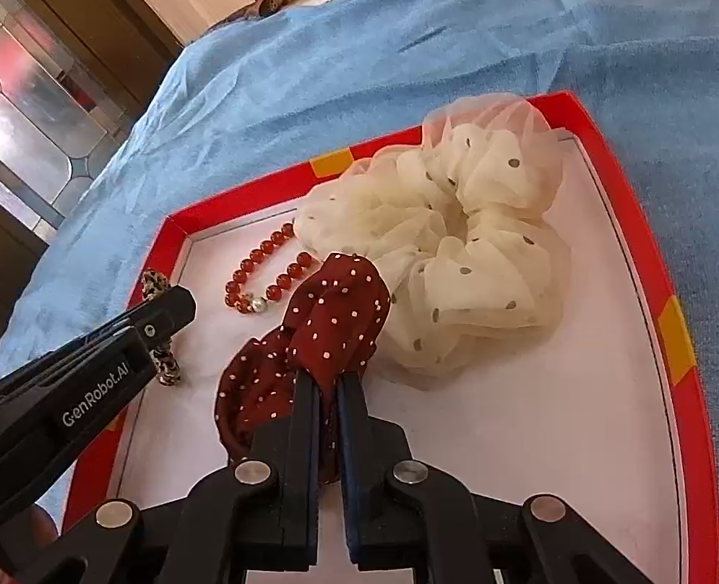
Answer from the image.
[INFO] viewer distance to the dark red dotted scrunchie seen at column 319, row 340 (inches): 4.6
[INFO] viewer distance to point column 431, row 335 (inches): 6.0
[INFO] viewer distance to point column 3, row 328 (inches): 26.4
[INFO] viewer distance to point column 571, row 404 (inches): 5.4
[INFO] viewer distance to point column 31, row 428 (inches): 3.2
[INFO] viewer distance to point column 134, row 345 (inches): 4.6
